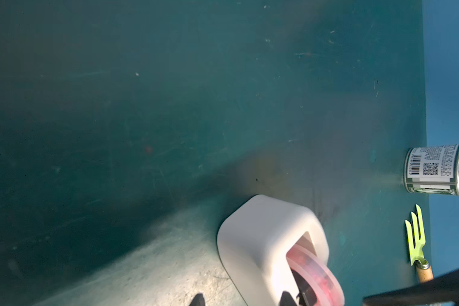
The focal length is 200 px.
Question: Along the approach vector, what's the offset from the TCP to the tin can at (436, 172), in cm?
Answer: About 20.7 centimetres.

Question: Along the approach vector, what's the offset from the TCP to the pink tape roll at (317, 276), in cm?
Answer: About 1.2 centimetres.

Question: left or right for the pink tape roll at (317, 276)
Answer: Going by the photo, right.

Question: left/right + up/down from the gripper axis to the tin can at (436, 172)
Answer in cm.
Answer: It's 28.9 centimetres right and 5.2 centimetres down.

